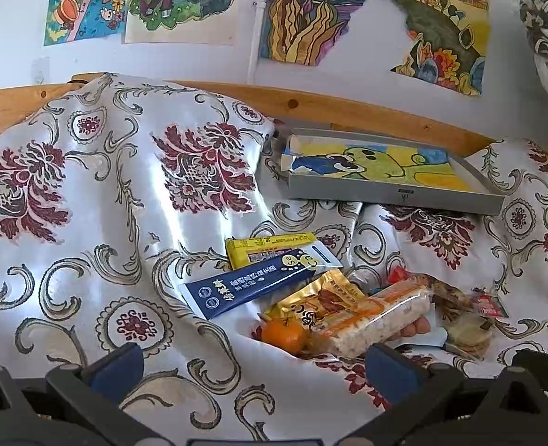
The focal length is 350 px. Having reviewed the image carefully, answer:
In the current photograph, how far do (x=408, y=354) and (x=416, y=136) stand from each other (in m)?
0.528

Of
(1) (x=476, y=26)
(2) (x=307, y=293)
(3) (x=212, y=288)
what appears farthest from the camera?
(1) (x=476, y=26)

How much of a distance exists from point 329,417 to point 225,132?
0.420 m

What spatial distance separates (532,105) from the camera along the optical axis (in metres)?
0.681

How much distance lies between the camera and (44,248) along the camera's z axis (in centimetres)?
25.8

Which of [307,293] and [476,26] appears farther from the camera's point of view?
[476,26]

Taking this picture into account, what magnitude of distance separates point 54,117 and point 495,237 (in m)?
0.654

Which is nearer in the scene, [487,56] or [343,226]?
[343,226]

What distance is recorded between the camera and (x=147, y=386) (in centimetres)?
19.8

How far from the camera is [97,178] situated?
379 mm

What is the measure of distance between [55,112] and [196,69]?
0.371 meters

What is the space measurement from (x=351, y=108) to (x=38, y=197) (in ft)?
1.883

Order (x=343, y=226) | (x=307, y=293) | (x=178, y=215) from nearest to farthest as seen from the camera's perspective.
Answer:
(x=307, y=293)
(x=178, y=215)
(x=343, y=226)

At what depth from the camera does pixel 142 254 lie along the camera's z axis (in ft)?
0.984

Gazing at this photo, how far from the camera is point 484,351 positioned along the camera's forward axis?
10.89 inches

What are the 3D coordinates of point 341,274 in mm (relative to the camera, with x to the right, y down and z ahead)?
(73, 55, 369)

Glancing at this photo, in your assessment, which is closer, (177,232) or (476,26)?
(177,232)

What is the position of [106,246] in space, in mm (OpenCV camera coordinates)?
(-170, 21, 322)

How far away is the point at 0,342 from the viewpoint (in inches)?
6.71

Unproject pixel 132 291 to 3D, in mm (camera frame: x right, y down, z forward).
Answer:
(-129, 61, 293)

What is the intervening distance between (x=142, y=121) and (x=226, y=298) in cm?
29.1

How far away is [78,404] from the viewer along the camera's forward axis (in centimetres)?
6.5

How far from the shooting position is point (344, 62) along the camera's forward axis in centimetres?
69.0
